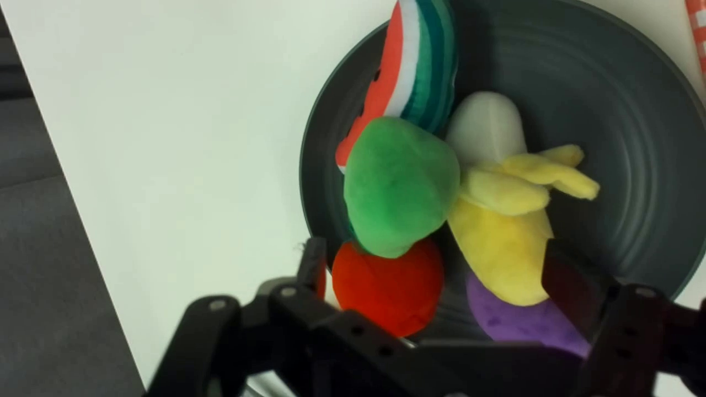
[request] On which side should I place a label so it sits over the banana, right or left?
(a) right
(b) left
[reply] a
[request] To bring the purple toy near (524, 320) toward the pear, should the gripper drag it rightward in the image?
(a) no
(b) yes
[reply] a
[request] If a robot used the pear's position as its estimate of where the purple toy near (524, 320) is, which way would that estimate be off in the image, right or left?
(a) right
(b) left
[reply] b
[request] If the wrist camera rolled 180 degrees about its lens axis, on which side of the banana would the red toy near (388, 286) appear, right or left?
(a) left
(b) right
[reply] b
